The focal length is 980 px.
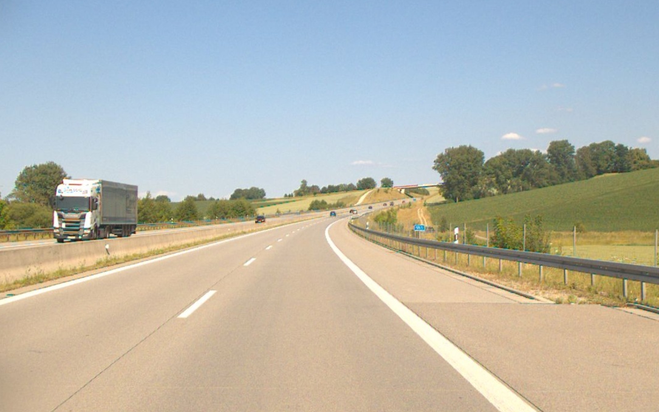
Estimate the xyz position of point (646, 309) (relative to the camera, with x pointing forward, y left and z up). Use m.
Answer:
(18.28, -5.89, -1.83)

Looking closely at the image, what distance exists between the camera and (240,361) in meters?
10.9

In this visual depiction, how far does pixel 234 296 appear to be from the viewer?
19826 millimetres

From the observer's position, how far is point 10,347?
38.7 feet

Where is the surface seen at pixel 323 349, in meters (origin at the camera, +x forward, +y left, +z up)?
(11.97, 0.07, -1.67)

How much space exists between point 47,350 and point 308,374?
3.49m

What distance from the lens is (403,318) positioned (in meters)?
16.0

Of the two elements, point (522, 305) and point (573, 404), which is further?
point (522, 305)

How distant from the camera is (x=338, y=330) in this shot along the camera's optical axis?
14005 millimetres

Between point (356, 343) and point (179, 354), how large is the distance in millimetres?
2477

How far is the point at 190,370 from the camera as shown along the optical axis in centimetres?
1013

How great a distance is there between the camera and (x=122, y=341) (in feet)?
41.0

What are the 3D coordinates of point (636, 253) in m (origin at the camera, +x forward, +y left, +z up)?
(23.35, -7.28, -1.08)

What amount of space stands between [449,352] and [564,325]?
3.93 m

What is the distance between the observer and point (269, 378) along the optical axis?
9634 millimetres

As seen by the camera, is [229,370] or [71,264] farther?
[71,264]

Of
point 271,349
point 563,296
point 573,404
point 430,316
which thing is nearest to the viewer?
point 573,404

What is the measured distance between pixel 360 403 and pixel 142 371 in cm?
265

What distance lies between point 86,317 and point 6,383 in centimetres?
646

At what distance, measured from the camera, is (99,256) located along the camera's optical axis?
3215cm

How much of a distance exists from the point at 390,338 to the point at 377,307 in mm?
4541

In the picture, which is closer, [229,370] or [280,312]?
[229,370]

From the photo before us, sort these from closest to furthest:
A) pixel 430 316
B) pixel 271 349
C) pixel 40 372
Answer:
pixel 40 372, pixel 271 349, pixel 430 316
